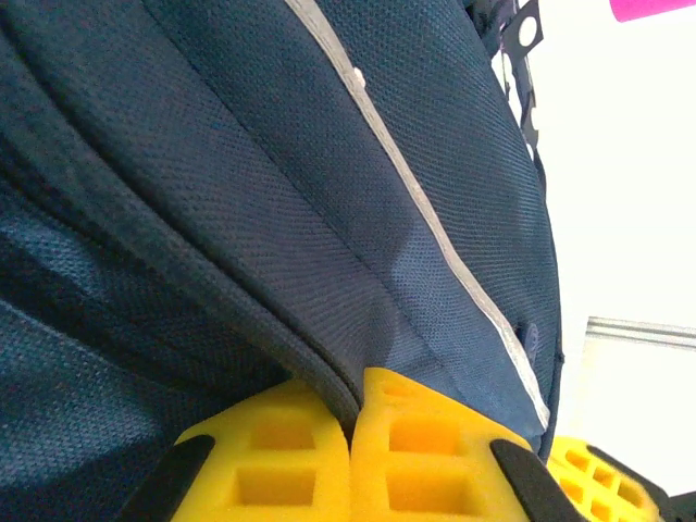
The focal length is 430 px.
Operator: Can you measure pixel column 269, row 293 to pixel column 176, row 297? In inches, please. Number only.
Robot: 0.6
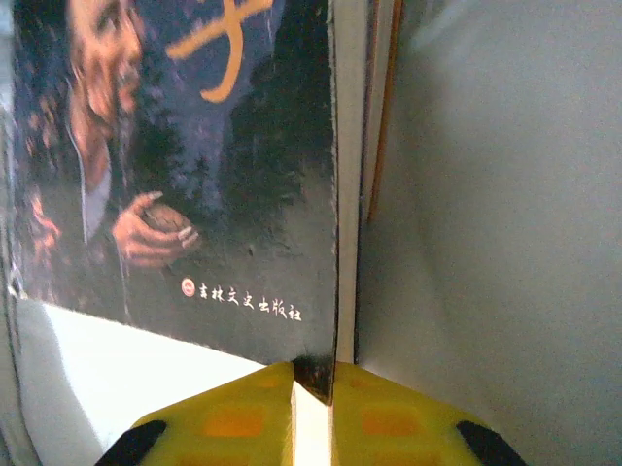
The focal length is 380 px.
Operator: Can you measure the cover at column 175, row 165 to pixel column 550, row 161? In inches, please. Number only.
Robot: 4.1
